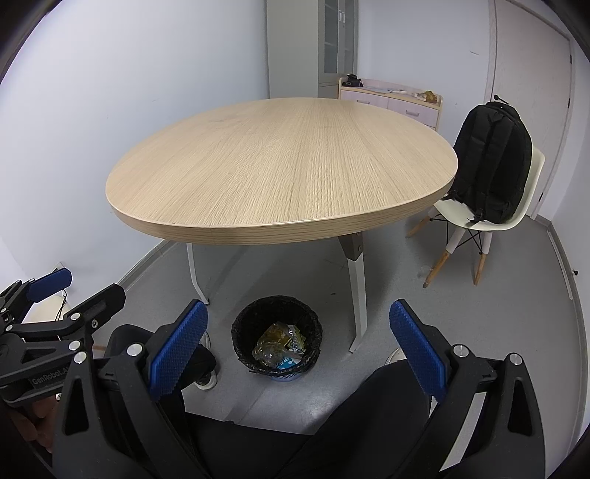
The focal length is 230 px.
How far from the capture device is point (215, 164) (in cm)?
30.5

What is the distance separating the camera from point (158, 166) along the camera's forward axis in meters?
0.329

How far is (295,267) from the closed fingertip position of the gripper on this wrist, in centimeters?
99.3

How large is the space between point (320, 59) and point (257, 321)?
147.8 cm

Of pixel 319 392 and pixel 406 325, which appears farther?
pixel 319 392

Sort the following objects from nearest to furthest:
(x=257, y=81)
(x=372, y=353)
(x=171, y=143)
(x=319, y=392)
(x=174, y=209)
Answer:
(x=174, y=209)
(x=171, y=143)
(x=319, y=392)
(x=372, y=353)
(x=257, y=81)

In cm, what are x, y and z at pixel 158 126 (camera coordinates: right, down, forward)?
(-70.7, -56.6, 86.0)

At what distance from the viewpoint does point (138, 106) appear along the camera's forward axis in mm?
710

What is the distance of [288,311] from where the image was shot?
72.0 cm

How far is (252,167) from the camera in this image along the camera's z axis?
28.9 centimetres

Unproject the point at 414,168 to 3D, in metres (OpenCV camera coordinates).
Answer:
(0.167, -0.106, 0.291)

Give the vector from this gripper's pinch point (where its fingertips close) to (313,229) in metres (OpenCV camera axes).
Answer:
(0.011, -0.047, 0.080)

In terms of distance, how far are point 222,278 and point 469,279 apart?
134.3 cm

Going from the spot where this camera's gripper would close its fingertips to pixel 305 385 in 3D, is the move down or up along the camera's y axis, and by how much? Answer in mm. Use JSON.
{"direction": "down", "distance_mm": 495}

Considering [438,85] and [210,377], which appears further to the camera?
[438,85]

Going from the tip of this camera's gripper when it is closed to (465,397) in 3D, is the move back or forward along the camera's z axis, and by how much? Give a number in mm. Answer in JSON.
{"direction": "back", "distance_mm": 85}

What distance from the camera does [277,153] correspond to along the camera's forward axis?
32.4 cm

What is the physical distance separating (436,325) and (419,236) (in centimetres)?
60.1

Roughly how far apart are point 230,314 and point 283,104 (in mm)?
872

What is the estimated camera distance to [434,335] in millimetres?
79

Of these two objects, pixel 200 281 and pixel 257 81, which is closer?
pixel 200 281

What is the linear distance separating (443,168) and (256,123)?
1.344 ft

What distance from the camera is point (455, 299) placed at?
930mm

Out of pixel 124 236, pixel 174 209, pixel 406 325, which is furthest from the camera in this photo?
pixel 124 236

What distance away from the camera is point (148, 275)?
1.068 metres

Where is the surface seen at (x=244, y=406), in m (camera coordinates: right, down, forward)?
(-0.201, 0.600, 0.640)

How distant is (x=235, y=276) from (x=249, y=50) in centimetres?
143.5
